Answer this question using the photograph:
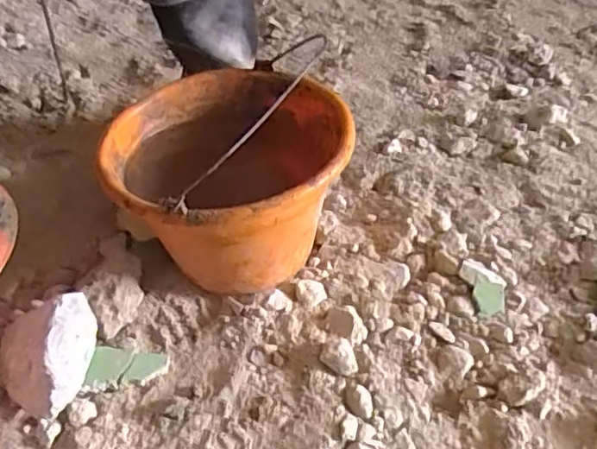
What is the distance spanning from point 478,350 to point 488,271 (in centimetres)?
10.4

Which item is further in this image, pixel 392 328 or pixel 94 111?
pixel 94 111

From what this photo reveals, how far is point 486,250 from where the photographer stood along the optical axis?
0.728 meters

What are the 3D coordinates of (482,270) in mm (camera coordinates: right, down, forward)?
(209, 52, 700)

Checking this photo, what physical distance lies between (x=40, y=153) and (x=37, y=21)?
516 mm

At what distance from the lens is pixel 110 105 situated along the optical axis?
1.062 meters

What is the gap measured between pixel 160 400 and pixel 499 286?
1.247 ft

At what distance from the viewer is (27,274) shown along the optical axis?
73.1 centimetres

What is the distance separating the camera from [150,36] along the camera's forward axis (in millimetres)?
1270

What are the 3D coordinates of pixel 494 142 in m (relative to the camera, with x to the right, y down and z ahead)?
(0.291, -0.121, 0.915)

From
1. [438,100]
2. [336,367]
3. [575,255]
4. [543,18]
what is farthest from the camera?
[543,18]

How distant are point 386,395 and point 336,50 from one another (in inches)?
30.40

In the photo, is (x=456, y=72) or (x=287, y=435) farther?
(x=456, y=72)

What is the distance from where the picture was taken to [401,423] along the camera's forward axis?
564 millimetres

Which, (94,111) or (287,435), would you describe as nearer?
(287,435)

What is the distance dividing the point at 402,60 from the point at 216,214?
2.309 feet

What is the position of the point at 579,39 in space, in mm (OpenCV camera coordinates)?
(558, -368, 1227)

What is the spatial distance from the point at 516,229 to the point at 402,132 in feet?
0.845

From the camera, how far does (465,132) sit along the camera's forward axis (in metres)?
0.938

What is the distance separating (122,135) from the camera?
67.2 cm

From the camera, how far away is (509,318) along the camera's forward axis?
65.9cm

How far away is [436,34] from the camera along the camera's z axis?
1240 mm

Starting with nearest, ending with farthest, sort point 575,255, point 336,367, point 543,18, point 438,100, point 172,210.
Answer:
point 172,210
point 336,367
point 575,255
point 438,100
point 543,18
